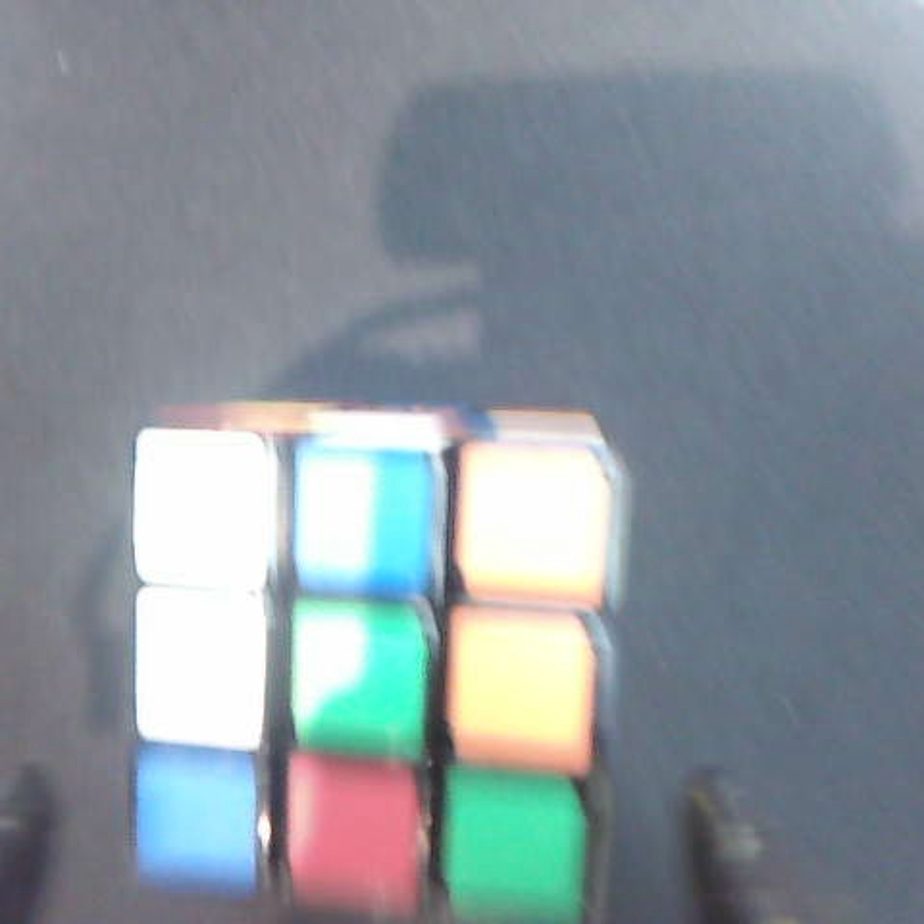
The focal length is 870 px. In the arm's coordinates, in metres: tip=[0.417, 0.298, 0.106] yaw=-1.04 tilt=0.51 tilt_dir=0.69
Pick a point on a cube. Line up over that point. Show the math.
Cube: at (201, 640)
Going straight down, the gripper lands at: (391, 766)
Error right in the image ~ -0.023 m
Error up in the image ~ 0.014 m
Image right, in the arm's axes = (cos(yaw), sin(yaw)) = (cos(-1.04), sin(-1.04)) = (0.506, -0.862)
Image up, in the arm's axes = (-sin(yaw), cos(yaw)) = (0.862, 0.506)
Move = error right * image right + error up * image up = -0.023 * (0.506, -0.862) + 0.014 * (0.862, 0.506) = (0.000, 0.027) m
Target = tip + move = (0.417, 0.298) + (0.000, 0.027) = (0.417, 0.325) m
Length of the move = sqrt(0.000**2 + 0.027**2) = 0.027 m
Lined up to begin with (within 0.02 m)? 0.027 >= 0.02, so no
